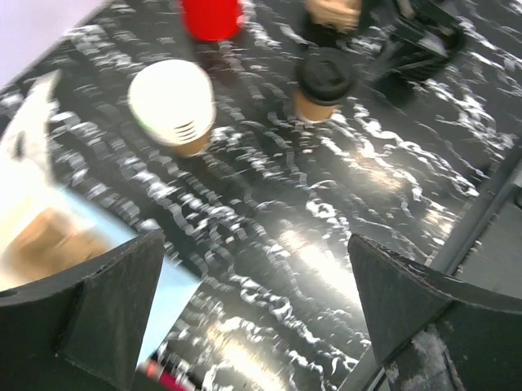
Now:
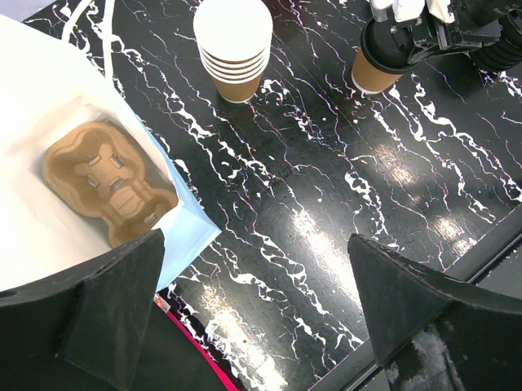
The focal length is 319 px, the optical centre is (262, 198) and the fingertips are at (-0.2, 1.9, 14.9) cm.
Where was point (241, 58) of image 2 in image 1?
[185, 122]
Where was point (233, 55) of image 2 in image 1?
[177, 122]
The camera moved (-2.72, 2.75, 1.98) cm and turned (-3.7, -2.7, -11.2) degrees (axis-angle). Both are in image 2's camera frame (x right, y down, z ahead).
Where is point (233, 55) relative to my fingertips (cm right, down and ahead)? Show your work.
Match in image 1: (177, 122)
Lens distortion: small
Corrected for the turn = (177, 122) rotated by (3.7, 2.7, 11.2) degrees = (210, 87)
Parallax in y = 87 − 55 = 32 px
Pixels from centre = 87 − 198 = -111 px
Depth = (focal length × move down − pixels from centre × move ahead) ÷ parallax = (319 × 2.75 − (-111) × 1.98) ÷ 32 = (877.25 − (-219.78)) ÷ 32 = 1097.03 ÷ 32 = 34.3 cm
Right of the camera = (x − centre x) × depth ÷ focal length = (233 − 262) × 34.3 ÷ 319 = -3.1 cm
Down from the camera = (y − centre y) × depth ÷ focal length = (55 − 198) × 34.3 ÷ 319 = -15.4 cm
From the fingertips = (right, down, depth) − fingertips = (-3.1, -15.4, 34.3) − (-0.2, 1.9, 14.9) = (-2.9, -17.3, 19.4) cm
Is that point where the fingertips would close? no
